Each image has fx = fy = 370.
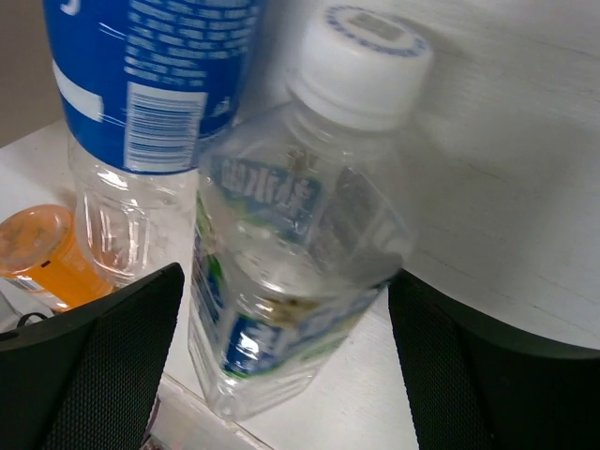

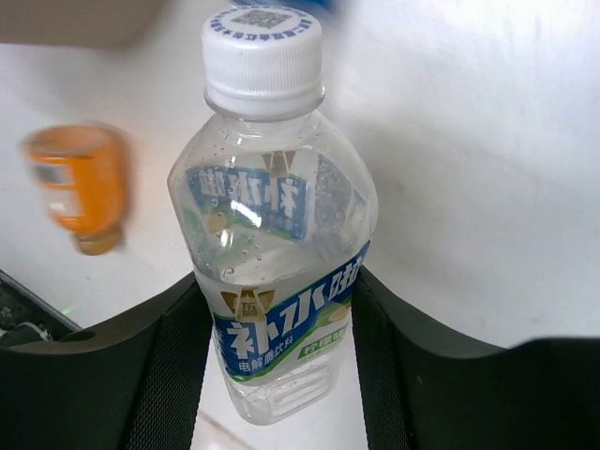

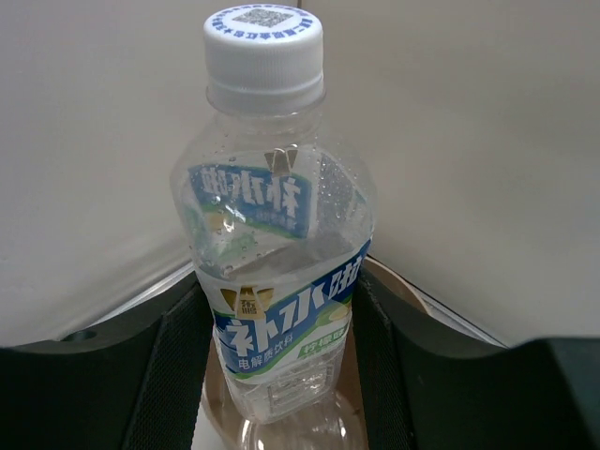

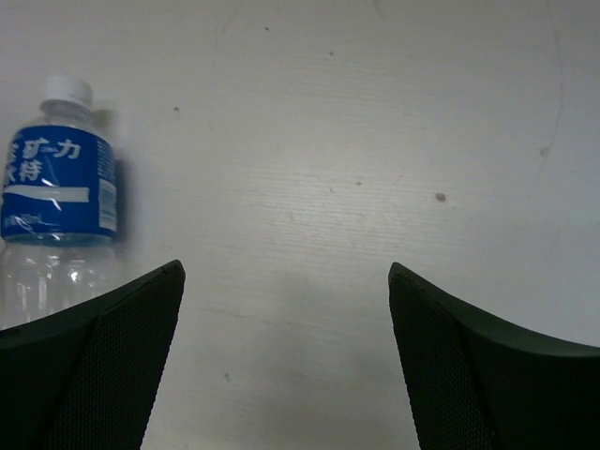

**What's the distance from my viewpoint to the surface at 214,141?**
~27.3 cm

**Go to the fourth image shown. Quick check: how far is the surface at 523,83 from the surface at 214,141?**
~22.2 cm

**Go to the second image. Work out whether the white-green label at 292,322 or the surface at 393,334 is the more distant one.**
the white-green label at 292,322

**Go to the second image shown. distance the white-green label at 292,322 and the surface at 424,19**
~20.0 cm

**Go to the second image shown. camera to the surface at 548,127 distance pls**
~20.9 cm

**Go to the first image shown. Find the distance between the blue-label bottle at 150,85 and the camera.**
~9.9 cm

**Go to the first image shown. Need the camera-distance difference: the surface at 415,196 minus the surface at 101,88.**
~4.3 cm

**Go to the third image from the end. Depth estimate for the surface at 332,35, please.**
~23.9 cm

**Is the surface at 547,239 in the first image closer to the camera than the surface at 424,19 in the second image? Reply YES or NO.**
YES

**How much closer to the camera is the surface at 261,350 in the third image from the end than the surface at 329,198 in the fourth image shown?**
13.9 cm

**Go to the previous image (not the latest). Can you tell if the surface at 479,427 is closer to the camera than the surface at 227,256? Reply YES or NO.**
YES

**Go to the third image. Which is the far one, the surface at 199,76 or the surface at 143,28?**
the surface at 199,76

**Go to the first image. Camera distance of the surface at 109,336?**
~9.3 cm

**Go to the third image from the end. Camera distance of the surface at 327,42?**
~24.2 cm

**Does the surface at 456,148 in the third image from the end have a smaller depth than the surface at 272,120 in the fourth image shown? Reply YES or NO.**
YES

